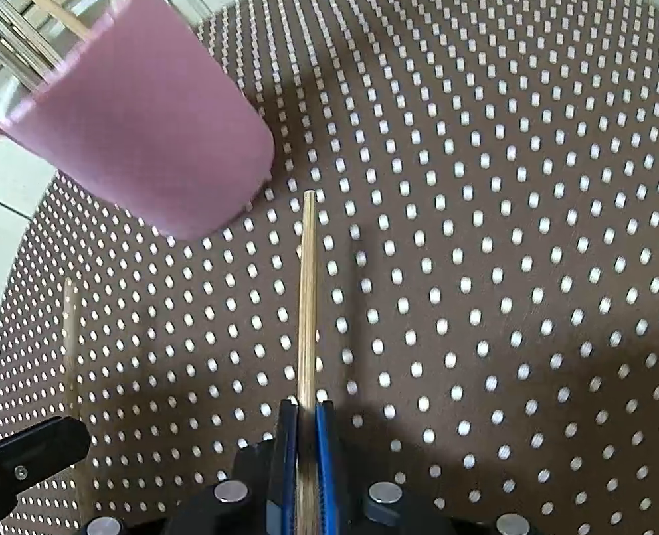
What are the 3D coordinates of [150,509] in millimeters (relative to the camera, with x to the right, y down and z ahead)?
(-81, 109, 149)

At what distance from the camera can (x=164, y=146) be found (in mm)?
141

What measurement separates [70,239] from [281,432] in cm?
23.5

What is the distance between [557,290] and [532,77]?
104mm

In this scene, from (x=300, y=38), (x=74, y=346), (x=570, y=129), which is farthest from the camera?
(x=300, y=38)

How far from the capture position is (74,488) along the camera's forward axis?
0.556ft

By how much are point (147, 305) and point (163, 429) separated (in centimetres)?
6.4

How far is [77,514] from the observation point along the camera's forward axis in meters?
0.162

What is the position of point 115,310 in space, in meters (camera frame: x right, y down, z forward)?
(-0.116, 0.022, 0.201)

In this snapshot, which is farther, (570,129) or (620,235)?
(570,129)

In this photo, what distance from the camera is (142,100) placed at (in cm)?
12.3

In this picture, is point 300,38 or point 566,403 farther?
point 300,38

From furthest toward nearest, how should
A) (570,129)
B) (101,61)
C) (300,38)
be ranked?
(300,38), (570,129), (101,61)

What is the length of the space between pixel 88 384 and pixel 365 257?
0.535 ft

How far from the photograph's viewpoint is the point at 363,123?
0.606 ft

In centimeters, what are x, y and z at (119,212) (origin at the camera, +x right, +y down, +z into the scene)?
(-13.0, -3.7, 23.1)

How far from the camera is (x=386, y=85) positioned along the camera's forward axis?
0.188m

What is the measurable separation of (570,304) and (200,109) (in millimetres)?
153

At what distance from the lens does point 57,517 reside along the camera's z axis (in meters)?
0.167

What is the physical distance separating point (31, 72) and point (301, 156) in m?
0.136

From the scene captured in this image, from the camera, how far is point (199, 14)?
0.536 metres

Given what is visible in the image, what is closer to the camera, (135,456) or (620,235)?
(620,235)

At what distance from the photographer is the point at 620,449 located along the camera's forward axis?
10.0 centimetres
